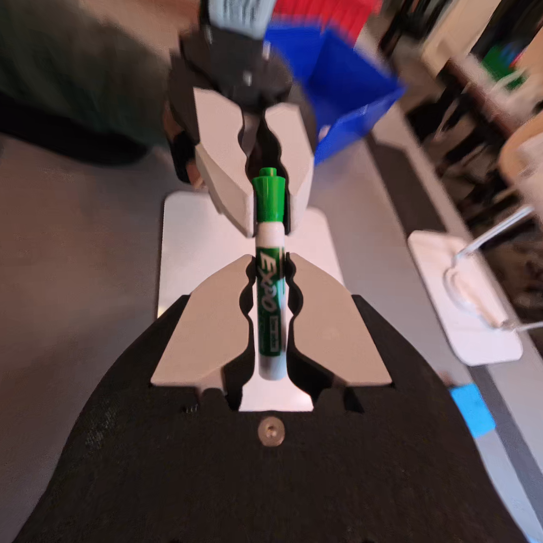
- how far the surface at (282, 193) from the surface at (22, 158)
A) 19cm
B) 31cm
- B) 31cm
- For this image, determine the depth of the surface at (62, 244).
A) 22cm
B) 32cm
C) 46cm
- A) 22cm
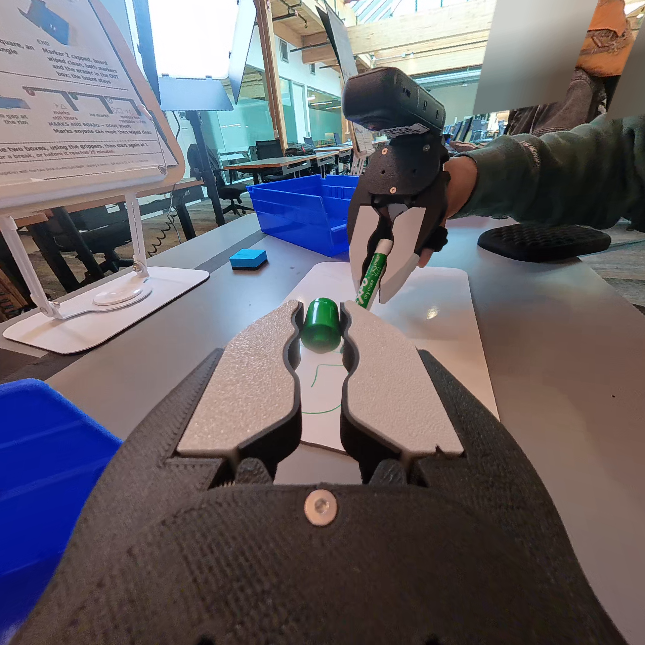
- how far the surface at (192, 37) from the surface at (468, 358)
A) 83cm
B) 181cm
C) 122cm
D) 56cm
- A) 83cm
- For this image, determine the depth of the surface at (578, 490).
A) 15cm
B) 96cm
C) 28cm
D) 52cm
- A) 15cm
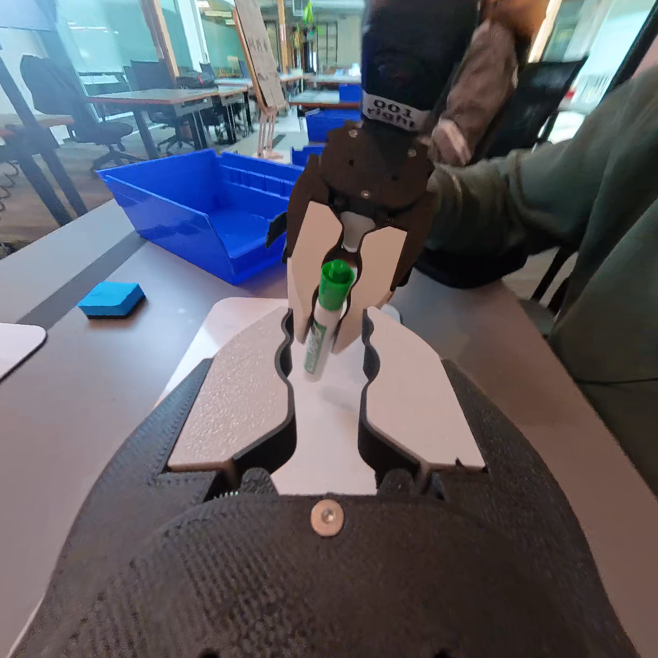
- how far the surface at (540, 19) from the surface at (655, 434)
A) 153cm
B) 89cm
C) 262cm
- B) 89cm
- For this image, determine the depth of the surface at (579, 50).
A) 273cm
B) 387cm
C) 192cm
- B) 387cm
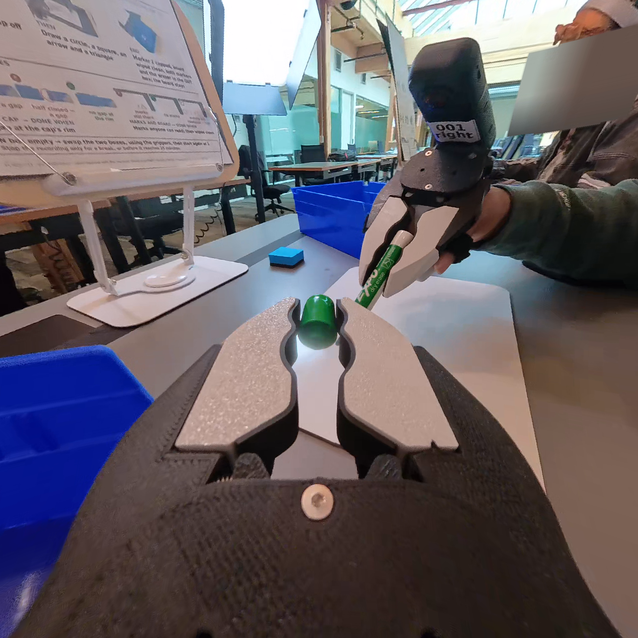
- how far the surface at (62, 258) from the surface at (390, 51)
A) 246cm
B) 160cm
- B) 160cm
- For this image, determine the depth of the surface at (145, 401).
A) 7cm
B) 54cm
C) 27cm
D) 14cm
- D) 14cm
